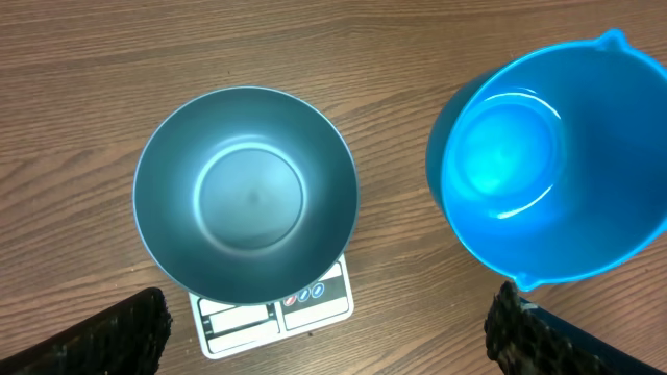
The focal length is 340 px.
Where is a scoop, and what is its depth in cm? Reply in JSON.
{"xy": [552, 160], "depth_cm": 16.0}
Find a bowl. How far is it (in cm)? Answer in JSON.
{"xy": [247, 193], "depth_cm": 31.7}
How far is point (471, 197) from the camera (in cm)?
16.3
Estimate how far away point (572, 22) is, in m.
0.490
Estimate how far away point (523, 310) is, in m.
0.083
